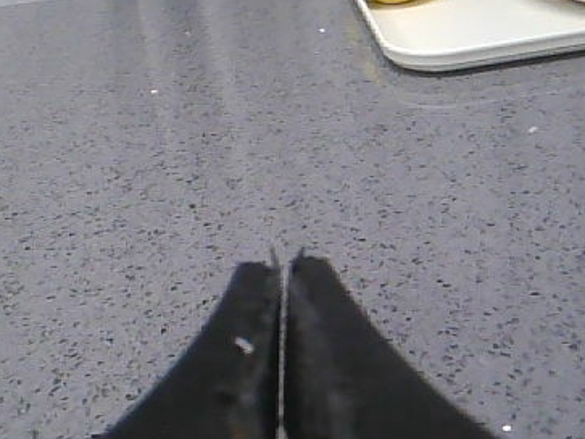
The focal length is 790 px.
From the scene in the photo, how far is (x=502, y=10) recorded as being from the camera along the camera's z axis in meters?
0.471

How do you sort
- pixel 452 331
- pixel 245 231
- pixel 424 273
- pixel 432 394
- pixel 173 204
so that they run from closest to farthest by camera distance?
pixel 432 394, pixel 452 331, pixel 424 273, pixel 245 231, pixel 173 204

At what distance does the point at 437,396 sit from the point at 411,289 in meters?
0.177

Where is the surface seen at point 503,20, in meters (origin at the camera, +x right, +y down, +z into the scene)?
(0.124, -0.116, 0.457)

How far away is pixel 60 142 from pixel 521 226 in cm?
23.6

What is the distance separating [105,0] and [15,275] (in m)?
0.406

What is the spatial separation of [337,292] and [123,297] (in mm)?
181

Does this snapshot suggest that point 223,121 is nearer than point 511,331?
No

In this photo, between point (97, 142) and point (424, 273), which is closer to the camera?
point (424, 273)

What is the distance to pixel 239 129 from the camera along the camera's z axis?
1.252ft

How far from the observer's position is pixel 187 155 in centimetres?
36.5

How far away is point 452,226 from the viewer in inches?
11.16

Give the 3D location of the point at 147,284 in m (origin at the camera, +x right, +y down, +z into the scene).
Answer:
(-0.051, 0.023, 0.280)

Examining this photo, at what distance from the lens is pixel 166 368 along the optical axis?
0.239 metres

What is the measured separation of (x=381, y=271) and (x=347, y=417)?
19.1 cm

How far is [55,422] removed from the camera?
229 mm

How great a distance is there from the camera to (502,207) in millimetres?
290

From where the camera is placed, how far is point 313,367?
92 millimetres

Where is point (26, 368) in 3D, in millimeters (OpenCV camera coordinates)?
(-82, 45, 250)

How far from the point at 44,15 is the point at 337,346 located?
23.75 inches

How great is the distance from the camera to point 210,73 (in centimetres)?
45.8

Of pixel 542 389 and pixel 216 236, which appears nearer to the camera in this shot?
pixel 542 389

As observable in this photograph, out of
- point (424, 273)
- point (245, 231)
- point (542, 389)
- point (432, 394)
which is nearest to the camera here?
point (432, 394)
